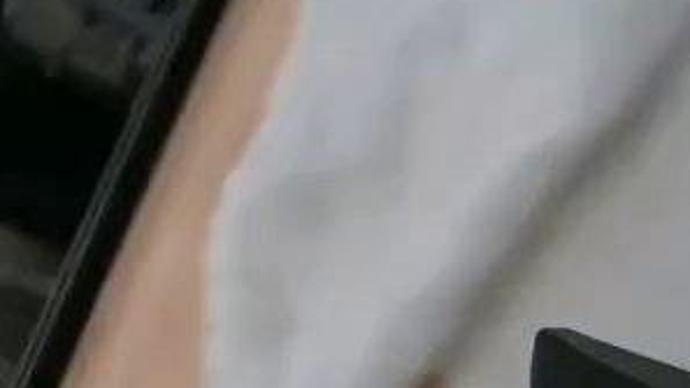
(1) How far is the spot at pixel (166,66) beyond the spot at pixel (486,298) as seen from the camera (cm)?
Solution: Estimated 20.2 centimeters.
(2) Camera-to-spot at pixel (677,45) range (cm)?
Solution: Roughly 22.3 centimeters.
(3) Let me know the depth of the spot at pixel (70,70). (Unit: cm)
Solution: Roughly 244.0 centimeters.
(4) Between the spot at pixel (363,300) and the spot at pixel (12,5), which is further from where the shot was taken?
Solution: The spot at pixel (12,5) is deeper.
